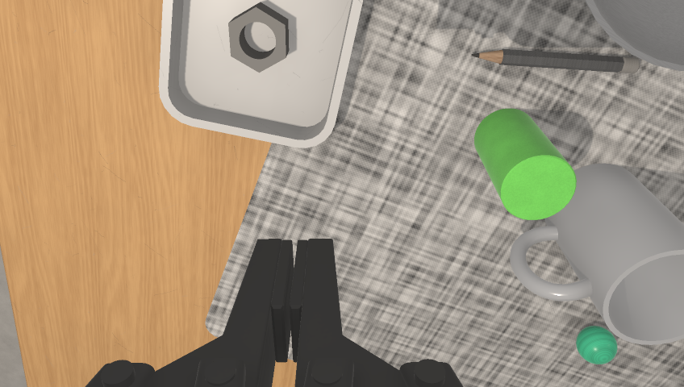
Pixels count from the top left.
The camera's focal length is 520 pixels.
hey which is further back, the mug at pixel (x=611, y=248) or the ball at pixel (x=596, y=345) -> ball
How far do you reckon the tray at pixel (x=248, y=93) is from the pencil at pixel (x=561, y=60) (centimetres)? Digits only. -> 19.2
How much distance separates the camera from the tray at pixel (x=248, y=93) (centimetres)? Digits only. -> 33.2
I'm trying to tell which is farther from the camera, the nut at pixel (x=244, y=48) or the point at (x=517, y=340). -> point at (x=517, y=340)
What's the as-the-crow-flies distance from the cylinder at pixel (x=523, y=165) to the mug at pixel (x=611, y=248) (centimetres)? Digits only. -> 7.1
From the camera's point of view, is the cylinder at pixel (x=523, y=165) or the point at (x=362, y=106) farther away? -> point at (x=362, y=106)
